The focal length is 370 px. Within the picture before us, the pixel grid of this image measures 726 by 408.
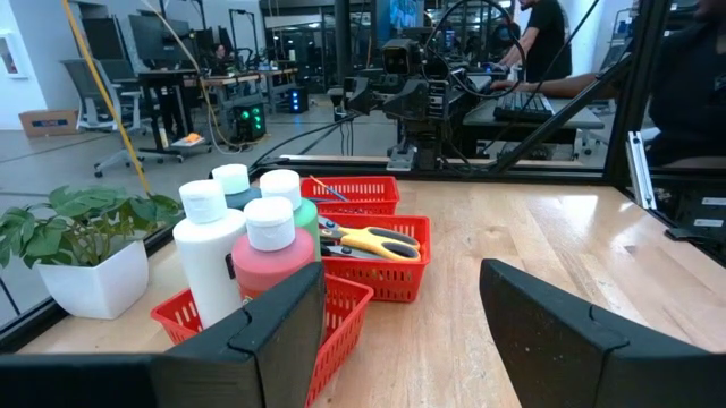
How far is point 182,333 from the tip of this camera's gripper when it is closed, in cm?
23.5

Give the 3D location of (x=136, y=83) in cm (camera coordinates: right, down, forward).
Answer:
(-237.9, -129.2, 377.2)

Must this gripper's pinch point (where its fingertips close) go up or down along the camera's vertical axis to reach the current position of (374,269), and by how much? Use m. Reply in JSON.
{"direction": "down", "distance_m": 0.042}

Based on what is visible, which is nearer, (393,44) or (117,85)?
(393,44)

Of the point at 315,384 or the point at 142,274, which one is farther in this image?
the point at 142,274

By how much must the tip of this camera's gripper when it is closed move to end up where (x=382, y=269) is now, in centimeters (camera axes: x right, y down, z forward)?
(0.6, 4.1, 25.3)

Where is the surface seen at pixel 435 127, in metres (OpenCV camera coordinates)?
(0.135, -0.157, 0.719)

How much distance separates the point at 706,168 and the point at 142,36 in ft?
14.841

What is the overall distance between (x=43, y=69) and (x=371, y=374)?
21.294 feet

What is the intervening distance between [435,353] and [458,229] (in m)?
0.256

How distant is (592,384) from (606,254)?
1.617 feet

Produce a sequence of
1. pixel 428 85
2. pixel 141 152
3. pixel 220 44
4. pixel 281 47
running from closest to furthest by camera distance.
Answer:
pixel 428 85
pixel 141 152
pixel 220 44
pixel 281 47

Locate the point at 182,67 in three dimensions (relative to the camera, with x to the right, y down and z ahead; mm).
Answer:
(-2096, -1600, 4151)

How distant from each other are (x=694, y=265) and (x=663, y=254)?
0.109ft

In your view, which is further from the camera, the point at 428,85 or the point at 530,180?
the point at 530,180

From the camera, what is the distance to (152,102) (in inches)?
153.10

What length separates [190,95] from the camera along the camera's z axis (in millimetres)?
4345

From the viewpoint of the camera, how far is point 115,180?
3.526 metres

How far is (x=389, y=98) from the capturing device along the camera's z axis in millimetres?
546

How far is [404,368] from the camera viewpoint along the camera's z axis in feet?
1.012

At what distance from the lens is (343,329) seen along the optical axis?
0.910ft

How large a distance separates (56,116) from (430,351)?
21.173 feet

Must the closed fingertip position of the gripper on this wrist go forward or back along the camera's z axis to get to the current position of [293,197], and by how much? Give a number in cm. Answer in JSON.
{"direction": "forward", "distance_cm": 14.8}

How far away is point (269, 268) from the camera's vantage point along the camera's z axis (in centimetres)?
20.2

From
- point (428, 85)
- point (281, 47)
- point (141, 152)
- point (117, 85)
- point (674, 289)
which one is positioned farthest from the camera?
point (281, 47)

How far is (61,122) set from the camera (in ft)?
16.355

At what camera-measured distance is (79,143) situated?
482.9 cm
